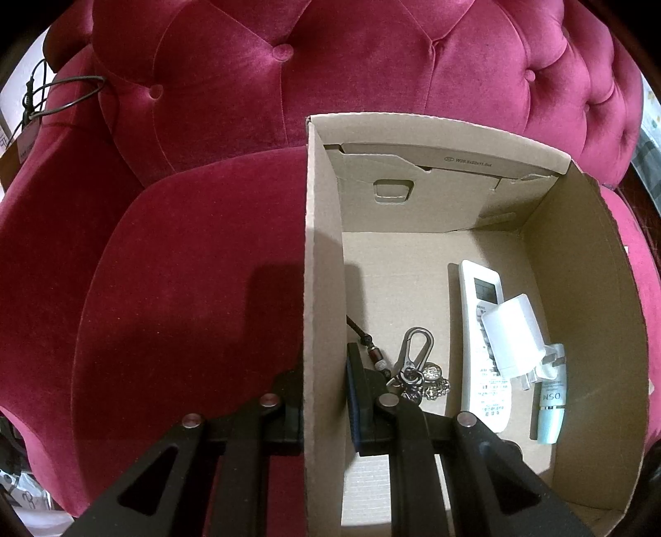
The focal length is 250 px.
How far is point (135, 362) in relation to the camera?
186 millimetres

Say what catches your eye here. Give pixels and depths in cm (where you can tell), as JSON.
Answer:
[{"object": "white charger plug", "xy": [513, 335], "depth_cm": 13.5}, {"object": "white remote", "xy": [487, 389], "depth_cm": 13.8}, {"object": "pale blue tube", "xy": [552, 408]}, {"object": "open cardboard box", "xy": [599, 290]}, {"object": "cable", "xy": [61, 96]}, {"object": "carabiner", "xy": [416, 363], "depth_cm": 17.4}]

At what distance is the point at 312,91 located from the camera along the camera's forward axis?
246 mm

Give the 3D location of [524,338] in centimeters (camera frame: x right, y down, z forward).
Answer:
(13.6, 3.7, 13.2)

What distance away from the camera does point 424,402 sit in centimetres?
16.2

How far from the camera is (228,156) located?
0.32 meters

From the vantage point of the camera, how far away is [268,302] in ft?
0.67

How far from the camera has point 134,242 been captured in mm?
257

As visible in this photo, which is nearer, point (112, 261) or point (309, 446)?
point (309, 446)

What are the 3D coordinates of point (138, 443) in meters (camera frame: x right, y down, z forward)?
(-0.168, 0.143, 0.151)

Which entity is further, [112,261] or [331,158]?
[112,261]

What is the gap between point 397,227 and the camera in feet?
0.71

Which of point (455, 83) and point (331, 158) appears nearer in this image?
point (331, 158)

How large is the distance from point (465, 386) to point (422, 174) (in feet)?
0.49

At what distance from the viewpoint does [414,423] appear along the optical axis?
0.07 metres

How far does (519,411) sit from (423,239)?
17.7 centimetres

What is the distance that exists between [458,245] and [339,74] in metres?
0.24

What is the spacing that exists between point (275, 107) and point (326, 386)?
0.32 m
